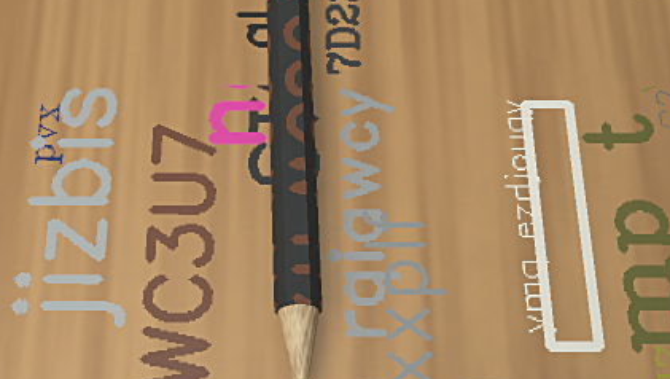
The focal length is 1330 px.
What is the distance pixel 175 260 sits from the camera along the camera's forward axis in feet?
0.72

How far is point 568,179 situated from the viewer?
0.750 ft

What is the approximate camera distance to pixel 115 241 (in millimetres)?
220

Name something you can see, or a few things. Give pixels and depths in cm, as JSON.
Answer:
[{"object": "pencil", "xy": [290, 97], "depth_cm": 22.6}]

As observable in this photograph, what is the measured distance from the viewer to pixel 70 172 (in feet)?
0.74

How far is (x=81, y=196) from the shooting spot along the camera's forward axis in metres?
0.22

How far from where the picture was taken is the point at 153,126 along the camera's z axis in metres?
0.23
